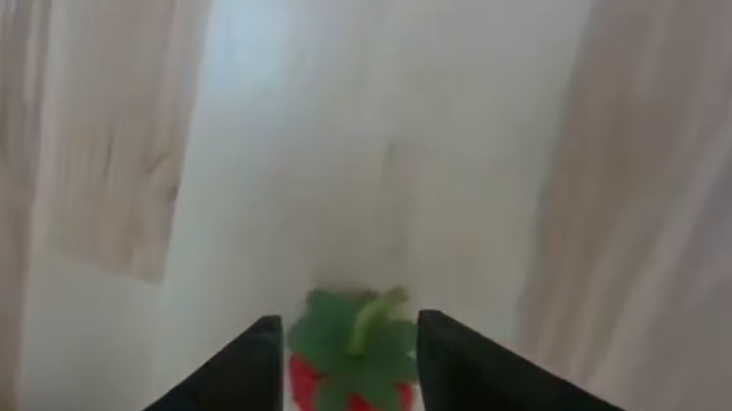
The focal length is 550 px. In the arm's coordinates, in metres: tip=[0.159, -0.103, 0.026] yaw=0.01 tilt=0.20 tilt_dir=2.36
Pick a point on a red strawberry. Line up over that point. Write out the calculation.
Red strawberry: at (352, 376)
Spot straight below the gripper: (355, 277)
Error right in the picture ≈ 0.001 m
Error up in the picture ≈ -0.020 m
Picture right, in the arm's axes = (cos(yaw), sin(yaw)) = (cos(0.01), sin(0.01)) = (1.000, 0.010)
Picture up, in the arm's axes = (-sin(yaw), cos(yaw)) = (-0.010, 1.000)
Move = error right · picture right + error up · picture up = 0.001 · (1.000, 0.010) + (-0.020) · (-0.010, 1.000) = (0.001, -0.020) m
New position = tip + move = (0.159, -0.103) + (0.001, -0.020) = (0.160, -0.123) m
Distance to move = √(0.001² + (-0.020)²) = 0.02002 m
Lined up to begin with (within 0.02 m)? 0.02002 ≥ 0.02, so no
